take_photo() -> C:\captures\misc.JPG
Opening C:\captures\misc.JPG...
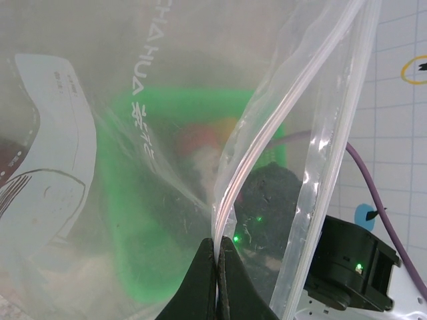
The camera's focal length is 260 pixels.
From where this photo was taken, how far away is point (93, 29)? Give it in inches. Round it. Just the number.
14
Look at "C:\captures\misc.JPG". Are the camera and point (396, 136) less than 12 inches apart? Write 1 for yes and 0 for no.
0
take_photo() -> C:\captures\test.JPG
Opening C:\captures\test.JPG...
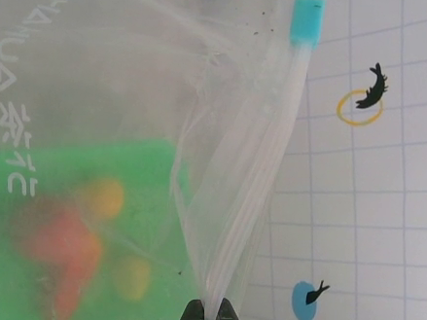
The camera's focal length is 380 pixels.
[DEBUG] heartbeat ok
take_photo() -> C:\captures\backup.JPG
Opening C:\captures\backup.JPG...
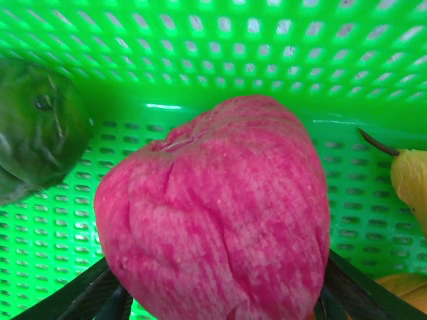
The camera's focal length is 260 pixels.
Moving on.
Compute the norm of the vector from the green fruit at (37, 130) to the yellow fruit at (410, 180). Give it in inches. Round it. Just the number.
5
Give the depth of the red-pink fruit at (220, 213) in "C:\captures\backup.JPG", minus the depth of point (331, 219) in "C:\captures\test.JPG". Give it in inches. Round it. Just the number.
-26
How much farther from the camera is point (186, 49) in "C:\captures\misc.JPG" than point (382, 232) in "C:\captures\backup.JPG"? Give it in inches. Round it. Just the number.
13
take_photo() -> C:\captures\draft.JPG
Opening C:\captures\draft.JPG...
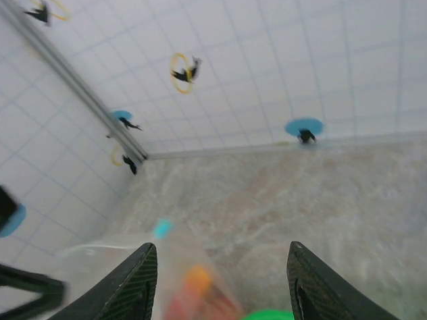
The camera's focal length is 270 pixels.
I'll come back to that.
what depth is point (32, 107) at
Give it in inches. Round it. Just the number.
26
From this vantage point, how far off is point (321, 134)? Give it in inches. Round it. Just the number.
25
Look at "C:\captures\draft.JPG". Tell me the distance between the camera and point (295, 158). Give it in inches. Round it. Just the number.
24
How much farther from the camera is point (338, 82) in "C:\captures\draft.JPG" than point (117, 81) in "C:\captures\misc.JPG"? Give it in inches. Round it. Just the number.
6
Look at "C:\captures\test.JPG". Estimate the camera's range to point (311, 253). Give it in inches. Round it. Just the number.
30
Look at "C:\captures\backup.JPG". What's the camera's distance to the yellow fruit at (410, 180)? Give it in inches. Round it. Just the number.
4
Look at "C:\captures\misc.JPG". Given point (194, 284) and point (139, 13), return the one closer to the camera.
point (194, 284)
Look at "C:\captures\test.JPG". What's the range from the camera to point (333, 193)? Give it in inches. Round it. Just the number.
29
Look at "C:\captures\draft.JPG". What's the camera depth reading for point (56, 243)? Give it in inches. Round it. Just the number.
28
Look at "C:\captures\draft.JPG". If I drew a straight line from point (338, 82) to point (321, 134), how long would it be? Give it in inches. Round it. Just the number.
6
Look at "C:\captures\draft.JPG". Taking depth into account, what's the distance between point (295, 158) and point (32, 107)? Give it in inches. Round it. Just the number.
26
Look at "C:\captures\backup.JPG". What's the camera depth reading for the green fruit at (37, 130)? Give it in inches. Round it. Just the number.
3
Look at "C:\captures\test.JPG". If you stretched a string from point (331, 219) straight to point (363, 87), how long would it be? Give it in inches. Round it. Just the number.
10
